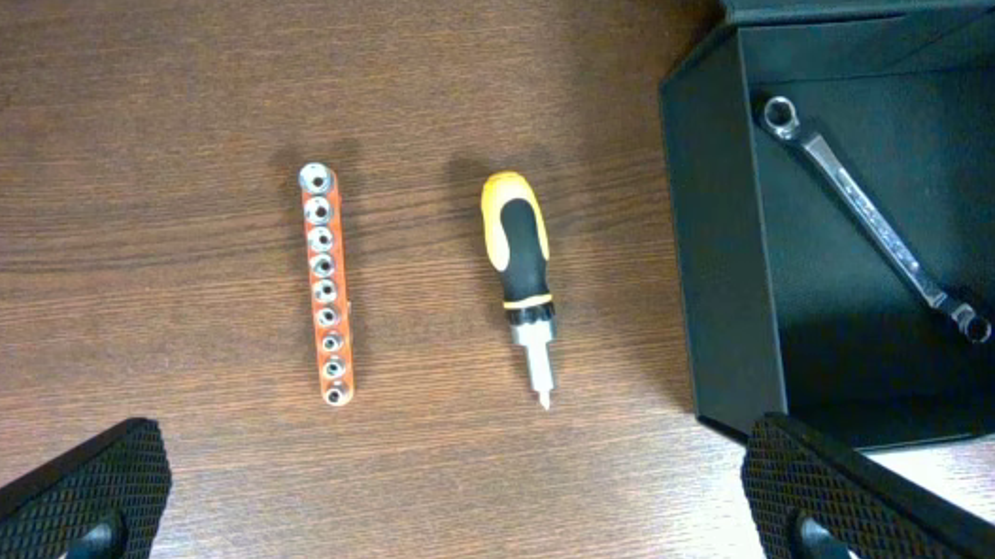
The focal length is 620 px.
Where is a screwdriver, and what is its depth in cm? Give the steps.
Pixel: (516, 231)
Edge pixels: (504, 171), (543, 406)
Span in pixels = sqrt((543 - 504)^2 + (406 - 171)^2) = 238 px
Actual span ≈ 12.1 cm
Distance from the camera = focal length * actual span / span in pixels = 620 * 12.1 / 238 = 31.5 cm
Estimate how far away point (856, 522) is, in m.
0.070
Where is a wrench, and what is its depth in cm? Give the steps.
Pixel: (801, 136)
Edge pixels: (765, 102), (986, 340)
Span in pixels = sqrt((986 - 765)^2 + (340 - 102)^2) = 325 px
Actual span ≈ 16.9 cm
Distance from the camera = focal length * actual span / span in pixels = 620 * 16.9 / 325 = 32.2 cm
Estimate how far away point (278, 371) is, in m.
0.314
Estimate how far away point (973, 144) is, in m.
0.337
